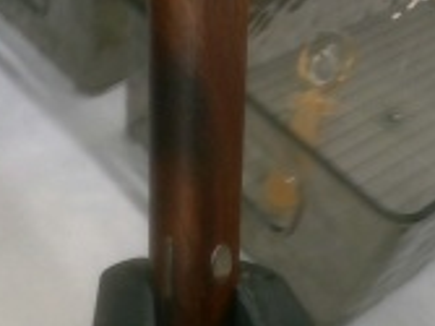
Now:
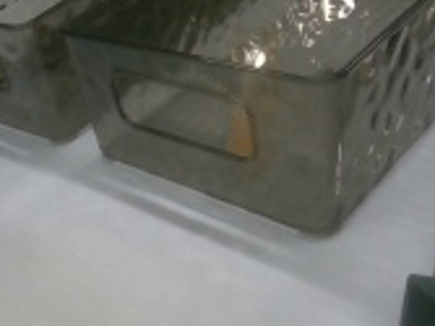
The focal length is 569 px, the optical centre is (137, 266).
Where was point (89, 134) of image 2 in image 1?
[119, 94]
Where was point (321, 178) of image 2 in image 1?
[348, 291]
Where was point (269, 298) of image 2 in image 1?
out of view
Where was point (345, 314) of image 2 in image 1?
out of view
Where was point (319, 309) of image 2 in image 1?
out of view
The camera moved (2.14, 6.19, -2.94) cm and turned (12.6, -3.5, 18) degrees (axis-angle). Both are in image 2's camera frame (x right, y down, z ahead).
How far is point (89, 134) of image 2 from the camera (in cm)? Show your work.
Same point in image 1: (119, 94)
Lens distortion: small
With the camera's turn undone = (119, 94) rotated by (-12.6, 3.5, -18) degrees = (122, 230)
Parallax in y = 230 − 134 = 96 px
Pixels from centre = 230 − 266 = -36 px
Depth = (focal length × move down − pixels from centre × move ahead) ÷ parallax = (569 × 6.19 − (-36) × (-2.94)) ÷ 96 = (3522.11 − 105.84) ÷ 96 = 3416.27 ÷ 96 = 35.6 cm
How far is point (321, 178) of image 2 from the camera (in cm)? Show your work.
Same point in image 1: (348, 291)
Lens distortion: small
With the camera's turn undone = (348, 291) rotated by (-12.6, 3.5, -18) degrees = (410, 343)
Parallax in y = 343 − 178 = 165 px
Pixels from centre = 343 − 266 = 77 px
Depth = (focal length × move down − pixels from centre × move ahead) ÷ parallax = (569 × 6.19 − 77 × (-2.94)) ÷ 165 = (3522.11 − (-226.38)) ÷ 165 = 3748.49 ÷ 165 = 22.7 cm
